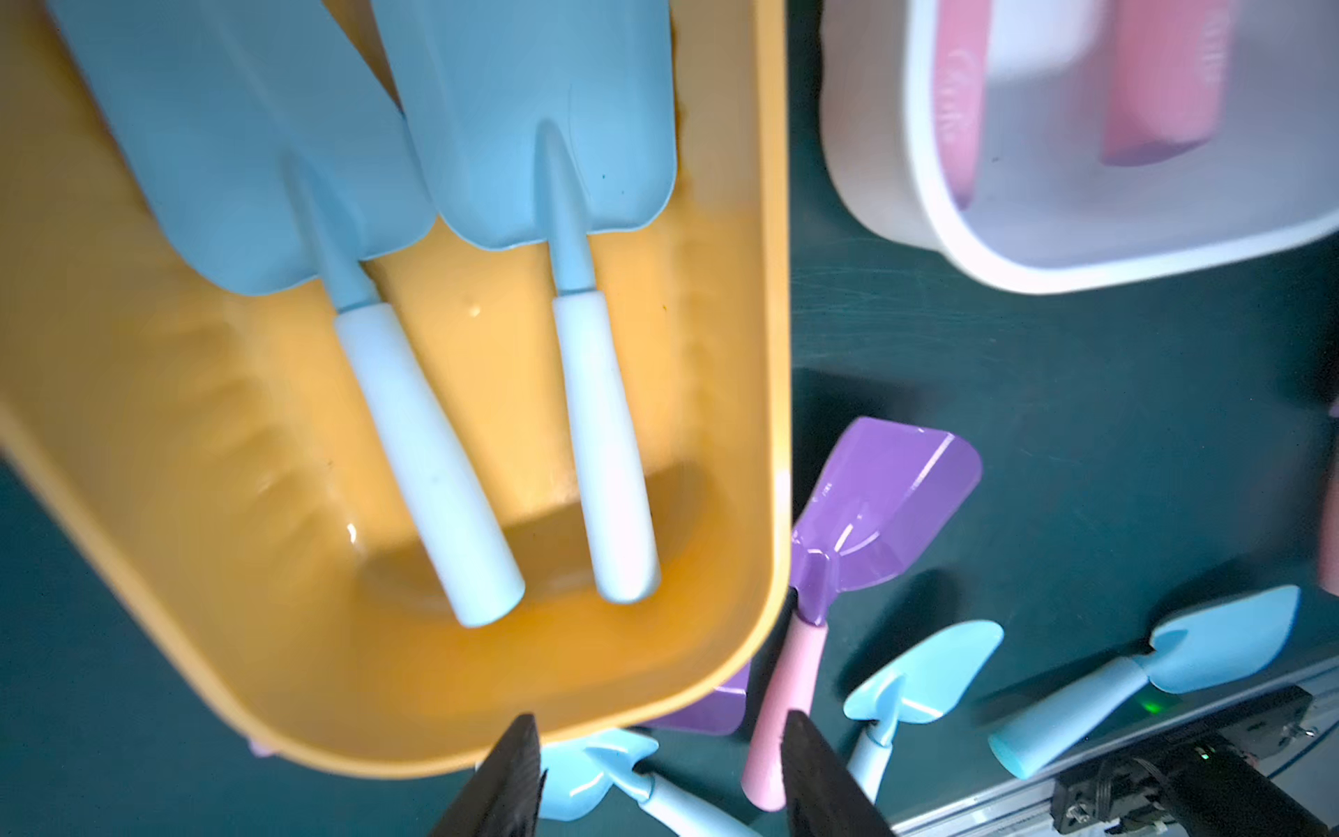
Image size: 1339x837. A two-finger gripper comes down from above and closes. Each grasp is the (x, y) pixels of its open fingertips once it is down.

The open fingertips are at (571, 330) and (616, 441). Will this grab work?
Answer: No

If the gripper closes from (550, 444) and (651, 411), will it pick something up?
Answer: Yes

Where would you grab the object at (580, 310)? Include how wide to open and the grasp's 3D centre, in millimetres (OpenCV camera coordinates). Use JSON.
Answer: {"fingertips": [[536, 400], [653, 377]], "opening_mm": 43, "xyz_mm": [-24, -17, 169]}

